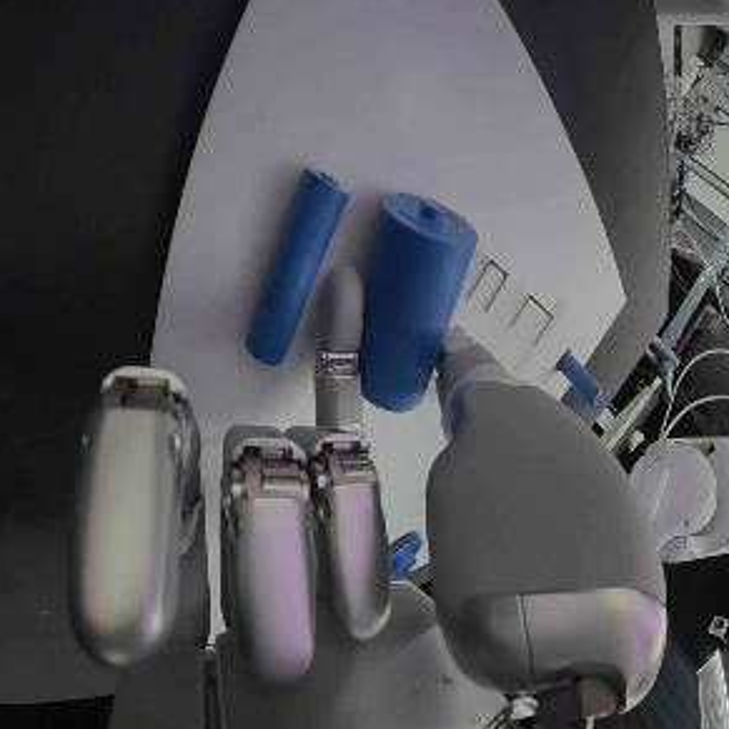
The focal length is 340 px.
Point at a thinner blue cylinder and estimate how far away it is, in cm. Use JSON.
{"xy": [296, 259], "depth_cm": 9.1}
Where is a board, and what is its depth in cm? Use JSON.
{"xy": [334, 43], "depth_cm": 7.2}
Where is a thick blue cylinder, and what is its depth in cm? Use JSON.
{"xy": [414, 294], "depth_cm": 10.2}
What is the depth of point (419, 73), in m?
0.088
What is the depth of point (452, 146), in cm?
11.0
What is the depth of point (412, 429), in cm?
20.6
